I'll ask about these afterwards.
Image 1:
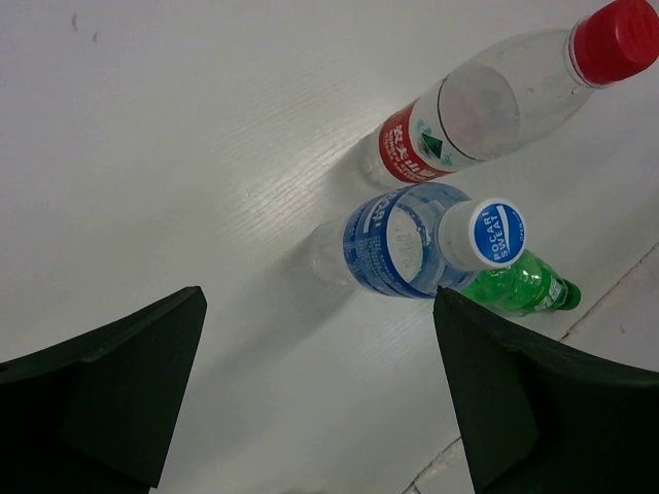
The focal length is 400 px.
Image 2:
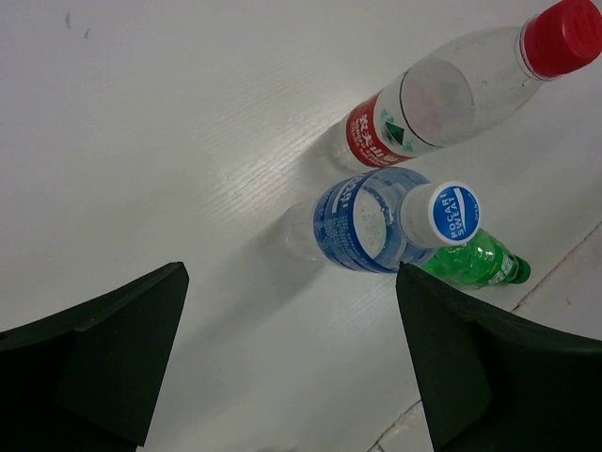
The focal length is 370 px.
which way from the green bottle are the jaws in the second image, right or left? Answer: left
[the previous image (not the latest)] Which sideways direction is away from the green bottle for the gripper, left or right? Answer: left
